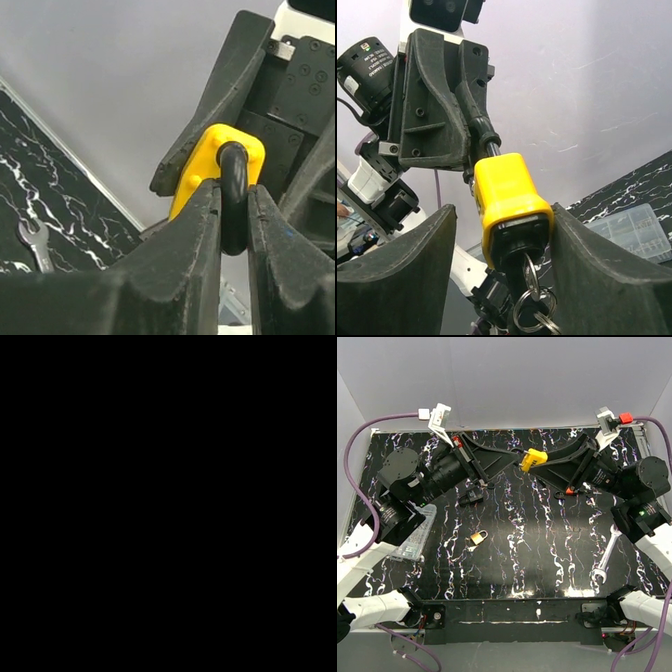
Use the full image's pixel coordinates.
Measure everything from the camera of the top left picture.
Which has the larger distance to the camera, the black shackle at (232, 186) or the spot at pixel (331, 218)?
spot at pixel (331, 218)

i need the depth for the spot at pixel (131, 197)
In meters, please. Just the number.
0.891

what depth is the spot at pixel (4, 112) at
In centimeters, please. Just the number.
81.3

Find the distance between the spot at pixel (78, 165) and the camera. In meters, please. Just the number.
0.852

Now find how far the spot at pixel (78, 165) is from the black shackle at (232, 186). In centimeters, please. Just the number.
73.7

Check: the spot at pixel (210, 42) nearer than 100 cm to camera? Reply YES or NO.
YES

